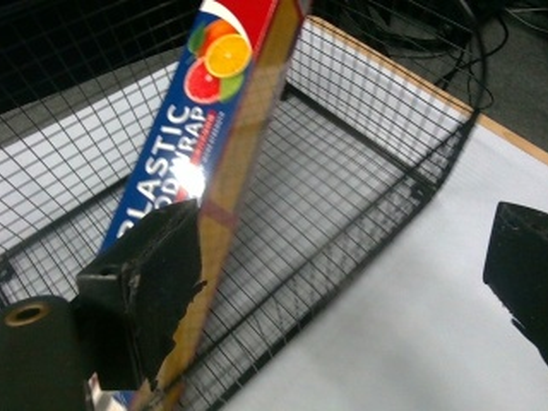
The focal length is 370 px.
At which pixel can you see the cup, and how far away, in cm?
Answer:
I don't see any cup in this image.
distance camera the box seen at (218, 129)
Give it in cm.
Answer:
Roughly 21.3 centimeters
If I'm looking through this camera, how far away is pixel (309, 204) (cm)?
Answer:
Roughly 31.8 centimeters
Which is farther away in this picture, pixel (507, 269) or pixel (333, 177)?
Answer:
Pixel (333, 177)
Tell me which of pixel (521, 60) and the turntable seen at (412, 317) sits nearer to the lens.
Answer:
This photo doesn't show any turntable.
